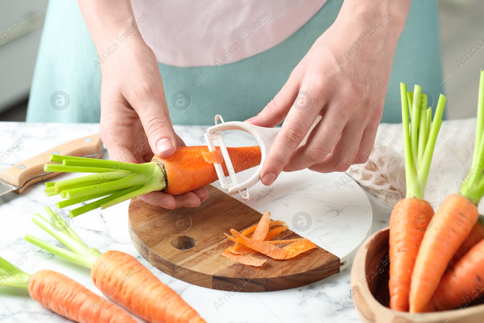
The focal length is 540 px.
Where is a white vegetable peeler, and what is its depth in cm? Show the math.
Position in the image: (261, 139)
Endpoints: (234, 193), (240, 122)
Span in pixels = √((240 − 234)² + (193 − 122)²) = 71 px
True span ≈ 7.8 cm
Depth = focal length × true span ÷ span in pixels = 540 × 7.8 ÷ 71 = 59.3 cm
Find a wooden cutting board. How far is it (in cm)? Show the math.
Position in the image: (207, 243)
Endpoints: (129, 222), (336, 272)
Span in pixels = √((336 − 129)² + (272 − 222)²) = 213 px
True span ≈ 22.0 cm
Depth = focal length × true span ÷ span in pixels = 540 × 22.0 ÷ 213 = 55.8 cm
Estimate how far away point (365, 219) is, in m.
0.61
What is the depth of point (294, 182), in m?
0.69
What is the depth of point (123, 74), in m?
0.62
